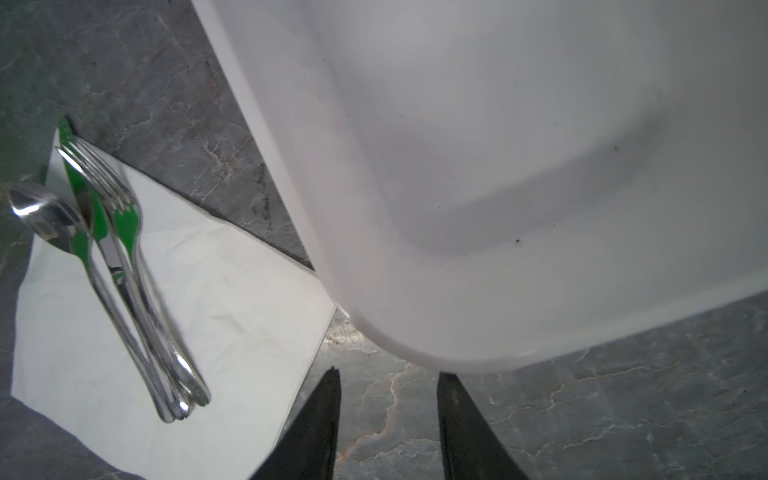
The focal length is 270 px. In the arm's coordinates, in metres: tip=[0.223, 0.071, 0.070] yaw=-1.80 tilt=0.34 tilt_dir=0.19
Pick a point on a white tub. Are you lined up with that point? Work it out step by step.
White tub: at (498, 166)
Where the gripper would land: (400, 309)
Gap right in the image ≈ 0.049 m
Gap up in the image ≈ 0.074 m
Image right, in the arm's axes = (cos(yaw), sin(yaw)) = (cos(-1.80), sin(-1.80)) = (-0.227, -0.974)
Image up, in the arm's axes = (-sin(yaw), cos(yaw)) = (0.974, -0.227)
Move = gap right × image right + gap up × image up = 0.049 × (-0.227, -0.974) + 0.074 × (0.974, -0.227) = (0.061, -0.065) m
Goal = tip + move = (0.223, 0.071) + (0.061, -0.065) = (0.284, 0.006) m
Distance to move = √(0.061² + (-0.065)²) = 0.089 m
Lined up (within 0.02 m)? 0.089 ≥ 0.02, so no
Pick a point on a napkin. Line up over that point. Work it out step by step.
Napkin: at (232, 291)
Where the gripper would land: (400, 309)
Gap right in the image ≈ -0.102 m
Gap up in the image ≈ 0.006 m
Image right, in the arm's axes = (cos(yaw), sin(yaw)) = (cos(-1.80), sin(-1.80)) = (-0.227, -0.974)
Image up, in the arm's axes = (-sin(yaw), cos(yaw)) = (0.974, -0.227)
Move = gap right × image right + gap up × image up = -0.102 × (-0.227, -0.974) + 0.006 × (0.974, -0.227) = (0.029, 0.098) m
Goal = tip + move = (0.223, 0.071) + (0.029, 0.098) = (0.252, 0.169) m
Distance to move = √(0.029² + 0.098²) = 0.102 m
Lined up before moving (within 0.02 m)? 0.102 ≥ 0.02, so no
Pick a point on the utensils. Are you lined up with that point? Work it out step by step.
Utensils: at (130, 271)
Where the gripper would land: (400, 309)
Gap right in the image ≈ -0.171 m
Gap up in the image ≈ 0.016 m
Image right, in the arm's axes = (cos(yaw), sin(yaw)) = (cos(-1.80), sin(-1.80)) = (-0.227, -0.974)
Image up, in the arm's axes = (-sin(yaw), cos(yaw)) = (0.974, -0.227)
Move = gap right × image right + gap up × image up = -0.171 × (-0.227, -0.974) + 0.016 × (0.974, -0.227) = (0.054, 0.163) m
Goal = tip + move = (0.223, 0.071) + (0.054, 0.163) = (0.277, 0.234) m
Distance to move = √(0.054² + 0.163²) = 0.172 m
Lined up (within 0.02 m)? 0.172 ≥ 0.02, so no
